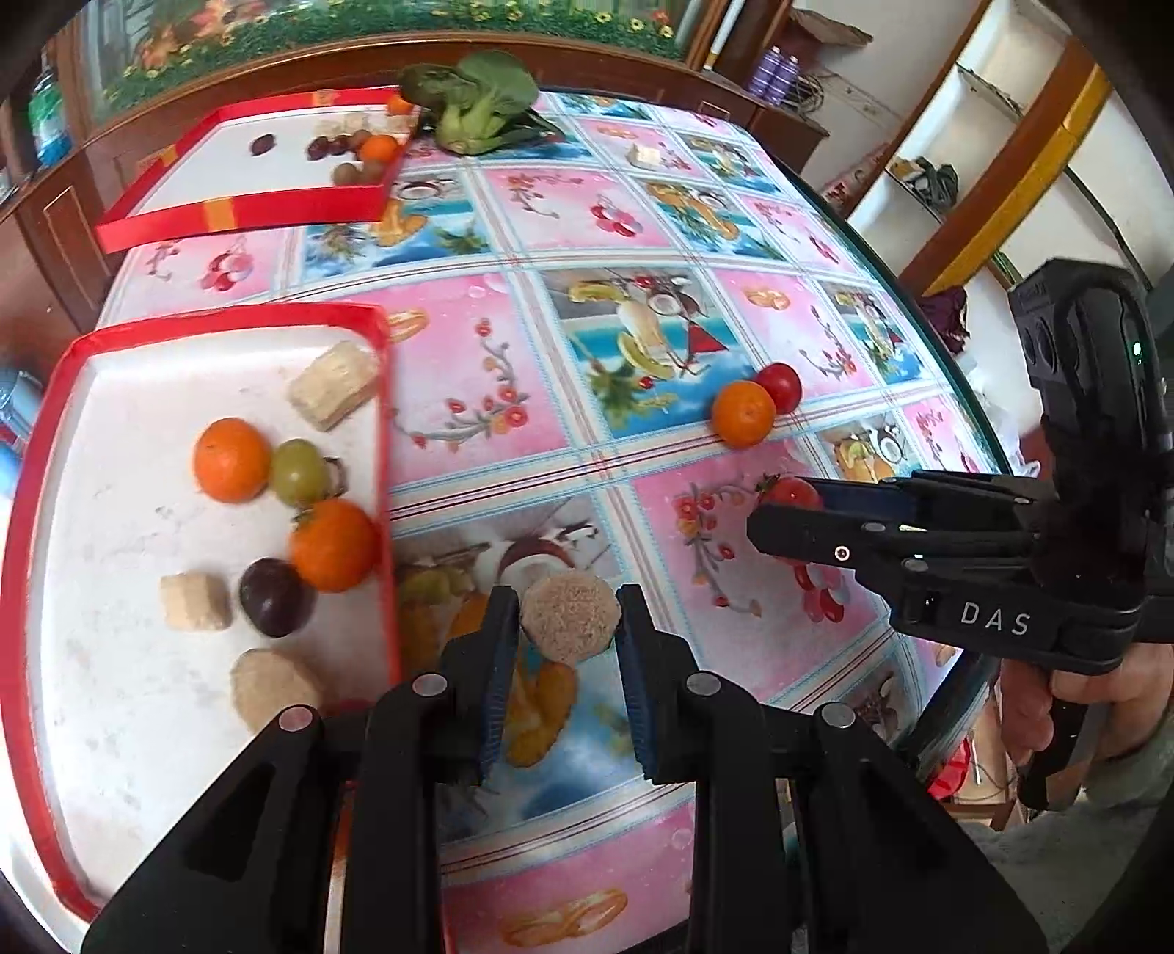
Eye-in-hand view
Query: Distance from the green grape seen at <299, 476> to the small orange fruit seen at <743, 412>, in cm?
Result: About 20.9 cm.
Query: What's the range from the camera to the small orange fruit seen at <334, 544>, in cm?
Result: About 13.9 cm.
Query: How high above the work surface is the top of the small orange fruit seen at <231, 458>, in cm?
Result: About 3.7 cm.
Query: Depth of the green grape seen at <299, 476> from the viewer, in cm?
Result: About 15.4 cm.
